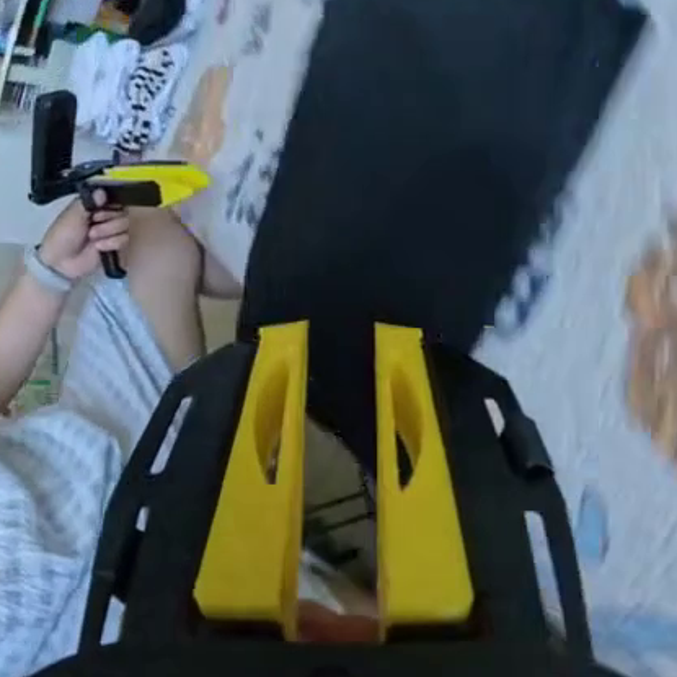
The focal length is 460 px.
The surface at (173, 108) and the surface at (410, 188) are 50.5 centimeters apart.
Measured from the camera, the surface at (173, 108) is 59.0 centimeters away.
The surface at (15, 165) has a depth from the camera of 201.0 centimeters.
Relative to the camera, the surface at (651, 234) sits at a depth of 15.6 centimeters.
